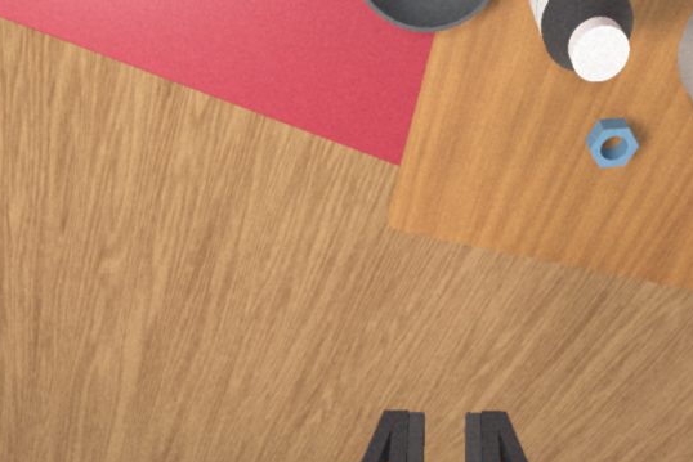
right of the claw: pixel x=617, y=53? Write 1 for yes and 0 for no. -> 1
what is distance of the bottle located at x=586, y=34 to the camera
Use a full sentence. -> The camera is separated from the bottle located at x=586, y=34 by 36 centimetres.
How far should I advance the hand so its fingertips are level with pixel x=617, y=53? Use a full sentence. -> Along where the gripper points, the separation between its tips and pixel x=617, y=53 is 30 centimetres.
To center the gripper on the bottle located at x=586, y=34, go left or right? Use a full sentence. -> The bottle located at x=586, y=34 is positioned to the gripper's right.
